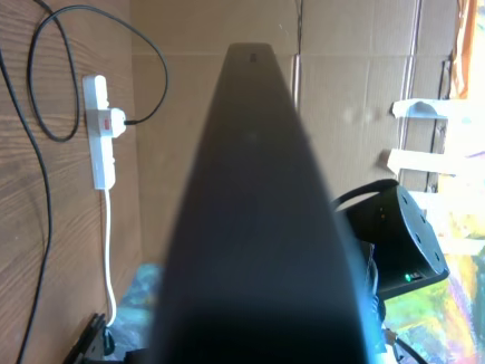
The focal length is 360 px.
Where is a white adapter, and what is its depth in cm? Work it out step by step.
Position in the image: (105, 118)
Edge pixels: (100, 75), (113, 184)
Apparent size = sqrt((113 - 100)^2 + (184 - 75)^2) = 110 px
True size ≈ 20.3 cm
Distance from the camera = focal length * true size / apparent size = 360 * 20.3 / 110 = 66.4 cm
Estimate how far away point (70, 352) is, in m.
0.577
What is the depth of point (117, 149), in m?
0.834
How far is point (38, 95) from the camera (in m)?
0.477
